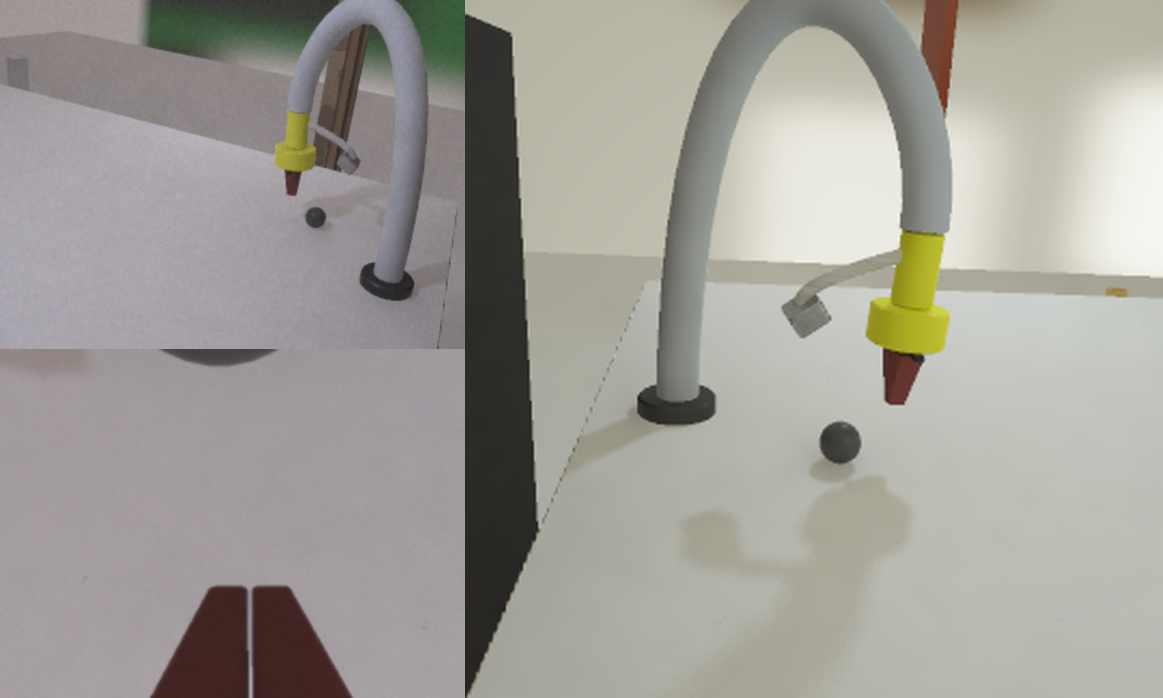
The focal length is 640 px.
Point <70, 517> appears at a camera distance of 0.19 m.
Point <238, 430> appears at a camera distance of 0.17 m.
Point <313, 512> appears at a camera distance of 0.18 m.
Point <160, 504> appears at a camera distance of 0.18 m.
Point <196, 578> appears at a camera distance of 0.20 m.
Point <56, 414> appears at a camera distance of 0.16 m.
The estimated distance from point <313, 512> to point <196, 578> is 0.04 m.
The 3D distance between point <70, 517> and point <56, 414> comes to 0.03 m.
